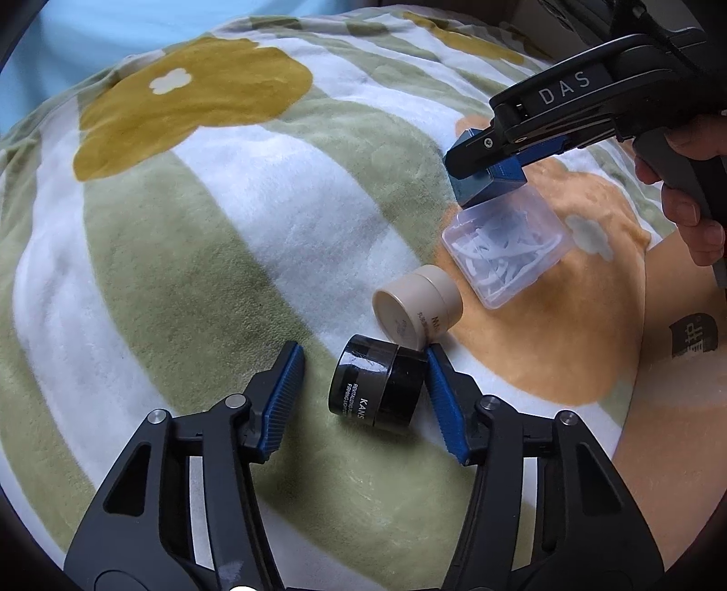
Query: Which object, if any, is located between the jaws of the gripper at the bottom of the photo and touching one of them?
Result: The black jar is between the jaws and appears to touch the right one.
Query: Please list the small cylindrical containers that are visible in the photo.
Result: A black jar and a beige jar
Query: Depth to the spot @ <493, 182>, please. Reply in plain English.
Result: Looks like 5.5 in.
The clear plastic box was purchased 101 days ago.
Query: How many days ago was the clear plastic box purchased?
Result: 101 days ago
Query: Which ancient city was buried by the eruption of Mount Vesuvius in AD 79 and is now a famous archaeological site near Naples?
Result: The city was Pompeii.
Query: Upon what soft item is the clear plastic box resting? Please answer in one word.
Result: Blanket
